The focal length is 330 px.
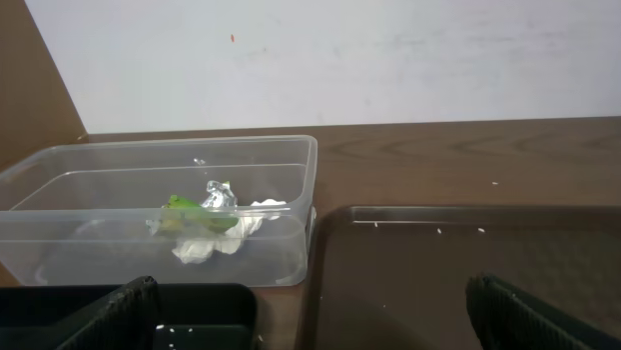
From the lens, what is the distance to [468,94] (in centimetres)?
55.4

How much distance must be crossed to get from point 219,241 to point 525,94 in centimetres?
55.7

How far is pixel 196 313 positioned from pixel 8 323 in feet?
0.566

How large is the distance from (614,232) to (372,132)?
0.346m

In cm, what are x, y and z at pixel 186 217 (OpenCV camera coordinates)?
(-9.9, 3.4, 25.9)

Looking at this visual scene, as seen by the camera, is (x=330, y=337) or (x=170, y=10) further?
(x=170, y=10)

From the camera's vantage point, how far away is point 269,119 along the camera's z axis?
0.607 meters

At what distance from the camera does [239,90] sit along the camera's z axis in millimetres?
582

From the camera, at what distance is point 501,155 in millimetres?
471

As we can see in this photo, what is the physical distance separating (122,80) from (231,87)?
0.659 feet

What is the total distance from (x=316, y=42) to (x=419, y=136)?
0.231 m

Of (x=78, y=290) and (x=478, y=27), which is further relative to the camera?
(x=478, y=27)

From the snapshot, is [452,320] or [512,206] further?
[512,206]

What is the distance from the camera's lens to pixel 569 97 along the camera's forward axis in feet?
1.778

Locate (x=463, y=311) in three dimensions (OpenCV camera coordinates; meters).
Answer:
(0.126, 0.112, 0.263)

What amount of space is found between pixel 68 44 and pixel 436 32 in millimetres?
621

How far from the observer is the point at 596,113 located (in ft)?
1.810

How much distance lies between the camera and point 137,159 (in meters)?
0.379

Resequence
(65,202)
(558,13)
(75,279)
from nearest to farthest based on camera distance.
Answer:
1. (75,279)
2. (65,202)
3. (558,13)

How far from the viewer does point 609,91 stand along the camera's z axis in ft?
1.746

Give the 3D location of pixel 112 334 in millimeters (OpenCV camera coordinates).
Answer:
(-45, 36, 74)

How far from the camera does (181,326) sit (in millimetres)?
274

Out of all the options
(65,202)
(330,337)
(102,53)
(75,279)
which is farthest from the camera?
(102,53)
